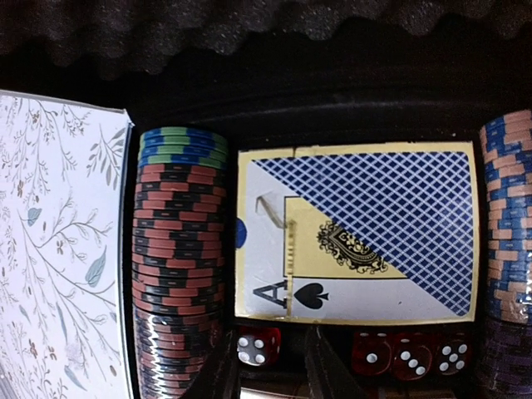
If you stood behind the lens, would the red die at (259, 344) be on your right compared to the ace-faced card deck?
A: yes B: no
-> B
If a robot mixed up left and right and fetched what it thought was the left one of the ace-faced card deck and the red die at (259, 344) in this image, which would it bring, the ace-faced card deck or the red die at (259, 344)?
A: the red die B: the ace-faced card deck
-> B
